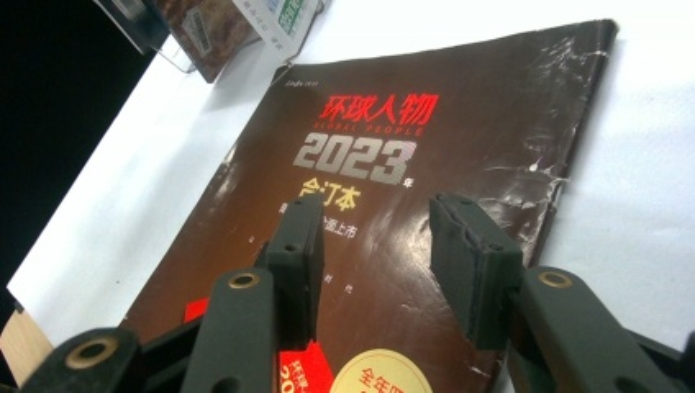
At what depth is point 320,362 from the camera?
13.9 centimetres

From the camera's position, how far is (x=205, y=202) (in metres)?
0.245

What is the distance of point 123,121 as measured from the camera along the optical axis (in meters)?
0.506

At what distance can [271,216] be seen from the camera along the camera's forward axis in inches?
7.80

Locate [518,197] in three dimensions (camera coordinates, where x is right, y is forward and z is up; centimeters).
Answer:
(6.0, 12.3, 0.0)

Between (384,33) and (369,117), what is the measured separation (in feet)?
0.236

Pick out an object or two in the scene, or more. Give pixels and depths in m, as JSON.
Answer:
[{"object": "dark bound volume", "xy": [459, 133], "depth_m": 0.151}]

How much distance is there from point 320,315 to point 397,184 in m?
0.065

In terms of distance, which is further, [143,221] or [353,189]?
[143,221]

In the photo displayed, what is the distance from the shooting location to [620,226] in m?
0.106

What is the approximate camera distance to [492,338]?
73mm

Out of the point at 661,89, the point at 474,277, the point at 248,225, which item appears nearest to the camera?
the point at 474,277

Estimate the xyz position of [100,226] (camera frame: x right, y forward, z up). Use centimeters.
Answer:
(-25.2, 36.3, -3.1)

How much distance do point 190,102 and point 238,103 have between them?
106mm

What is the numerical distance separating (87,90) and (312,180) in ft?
2.759

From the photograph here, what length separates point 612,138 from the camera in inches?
4.68

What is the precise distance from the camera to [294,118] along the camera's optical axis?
23.0 cm

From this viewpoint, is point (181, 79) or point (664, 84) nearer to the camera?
point (664, 84)
